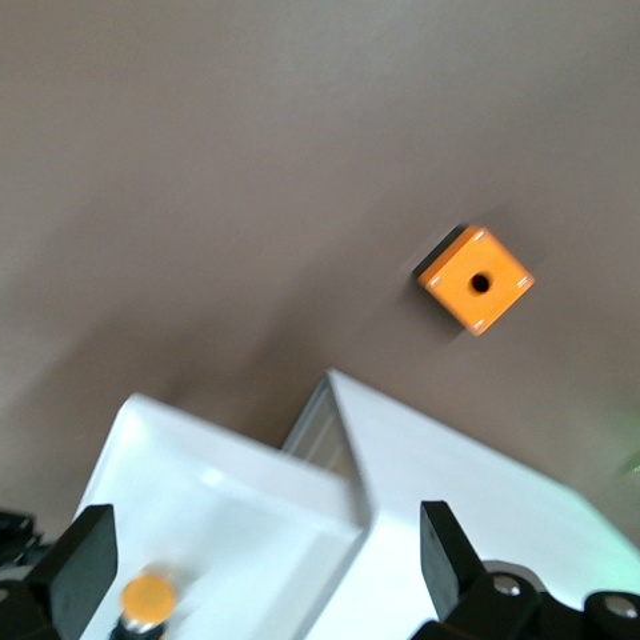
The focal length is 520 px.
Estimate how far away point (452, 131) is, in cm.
51.4
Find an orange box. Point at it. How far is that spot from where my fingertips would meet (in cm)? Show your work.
Where the fingertips would meet: at (267, 510), depth ≈ 16.4 cm
Orange box: at (468, 274), depth ≈ 49.1 cm
Forward = object depth - fingertip depth = 49.1 - 16.4 = 32.7 cm
Right of the fingertips ≈ 17.0 cm
Down from the fingertips ≈ -10.6 cm
Total distance = sqrt(forward^2 + right^2 + down^2) = sqrt(32.7^2 + 17.0^2 + (-10.6)^2) = 38.3 cm
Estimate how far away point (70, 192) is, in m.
0.519
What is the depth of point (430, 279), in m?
0.497
